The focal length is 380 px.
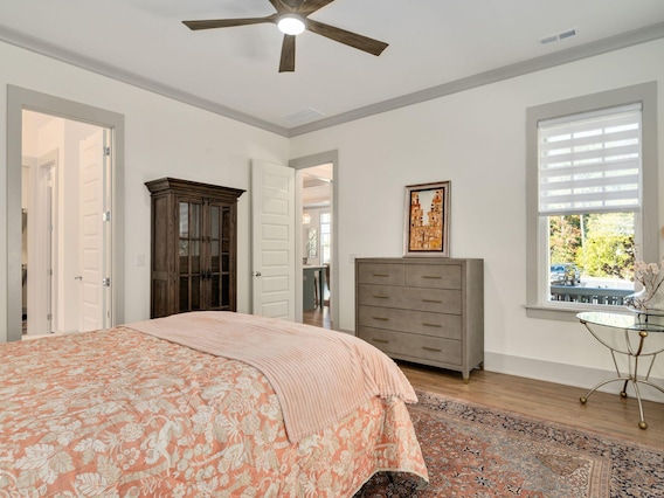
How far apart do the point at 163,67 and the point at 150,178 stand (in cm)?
106

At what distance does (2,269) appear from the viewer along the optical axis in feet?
9.64

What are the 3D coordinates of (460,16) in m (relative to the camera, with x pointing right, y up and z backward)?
(0.95, 1.72, -2.77)

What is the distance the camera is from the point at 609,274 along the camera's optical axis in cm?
317

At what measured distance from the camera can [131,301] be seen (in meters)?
3.68

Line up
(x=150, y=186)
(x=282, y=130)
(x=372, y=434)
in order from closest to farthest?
(x=372, y=434)
(x=150, y=186)
(x=282, y=130)

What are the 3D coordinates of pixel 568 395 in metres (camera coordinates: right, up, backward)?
(1.91, -1.18, -3.01)

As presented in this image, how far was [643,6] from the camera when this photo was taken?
2.64 m

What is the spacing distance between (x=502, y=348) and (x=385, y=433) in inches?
90.0

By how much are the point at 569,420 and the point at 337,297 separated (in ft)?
9.09

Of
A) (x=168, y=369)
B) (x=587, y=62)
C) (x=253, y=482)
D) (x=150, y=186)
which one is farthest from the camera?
(x=150, y=186)

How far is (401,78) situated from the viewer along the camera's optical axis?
3.80 m

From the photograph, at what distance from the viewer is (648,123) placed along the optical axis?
2.90m

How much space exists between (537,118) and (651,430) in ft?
8.43

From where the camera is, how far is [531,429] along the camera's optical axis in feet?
7.89

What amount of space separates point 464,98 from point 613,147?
141 cm

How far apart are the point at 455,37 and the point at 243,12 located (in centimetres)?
167

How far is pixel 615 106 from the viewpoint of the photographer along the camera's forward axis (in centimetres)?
306

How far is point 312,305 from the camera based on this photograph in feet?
26.0

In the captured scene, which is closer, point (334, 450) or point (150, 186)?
point (334, 450)

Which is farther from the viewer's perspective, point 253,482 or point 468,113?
point 468,113

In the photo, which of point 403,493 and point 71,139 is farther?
point 71,139

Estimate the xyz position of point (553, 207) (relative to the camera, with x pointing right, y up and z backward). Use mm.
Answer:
(1994, 374, -3363)
